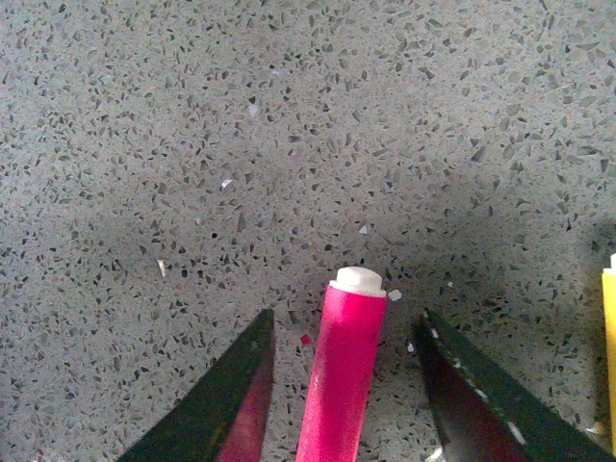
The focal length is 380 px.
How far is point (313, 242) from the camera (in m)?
0.112
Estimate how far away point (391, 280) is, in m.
0.107
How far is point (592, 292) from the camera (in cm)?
9.6
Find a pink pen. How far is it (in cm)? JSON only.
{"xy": [356, 300], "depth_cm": 9.7}
